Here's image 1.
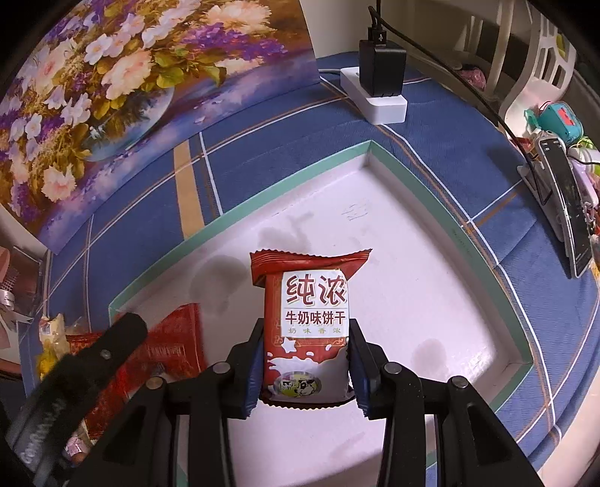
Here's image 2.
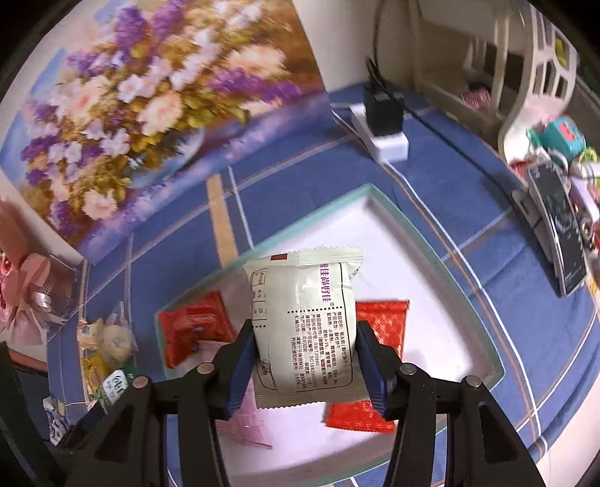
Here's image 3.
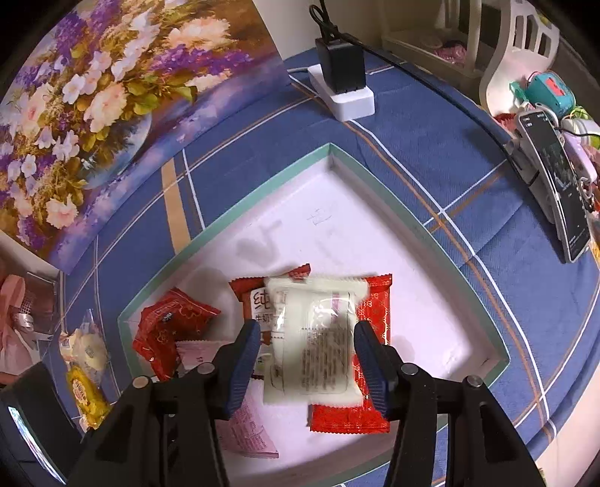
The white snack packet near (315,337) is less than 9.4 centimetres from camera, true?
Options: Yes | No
No
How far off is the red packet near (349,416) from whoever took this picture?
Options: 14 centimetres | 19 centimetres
14 centimetres
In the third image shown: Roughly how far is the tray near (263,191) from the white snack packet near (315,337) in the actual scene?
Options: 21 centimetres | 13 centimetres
13 centimetres
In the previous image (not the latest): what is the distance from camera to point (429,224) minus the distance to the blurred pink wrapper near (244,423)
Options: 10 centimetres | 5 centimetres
5 centimetres
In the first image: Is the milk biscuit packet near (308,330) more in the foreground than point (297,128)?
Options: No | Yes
Yes
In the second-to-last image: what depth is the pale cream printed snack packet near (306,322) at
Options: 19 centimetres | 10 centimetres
10 centimetres
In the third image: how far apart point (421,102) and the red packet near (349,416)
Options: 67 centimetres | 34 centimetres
34 centimetres
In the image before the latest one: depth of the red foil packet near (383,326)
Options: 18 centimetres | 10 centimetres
18 centimetres
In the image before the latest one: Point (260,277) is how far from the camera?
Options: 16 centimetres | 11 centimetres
11 centimetres
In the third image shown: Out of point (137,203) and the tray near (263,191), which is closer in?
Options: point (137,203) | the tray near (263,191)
the tray near (263,191)
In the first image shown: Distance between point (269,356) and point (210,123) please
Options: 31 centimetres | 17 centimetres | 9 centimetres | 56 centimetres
31 centimetres
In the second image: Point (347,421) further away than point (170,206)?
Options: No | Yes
No
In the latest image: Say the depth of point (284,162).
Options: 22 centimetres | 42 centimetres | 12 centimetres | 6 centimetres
22 centimetres
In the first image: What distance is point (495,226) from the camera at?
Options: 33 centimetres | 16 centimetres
16 centimetres
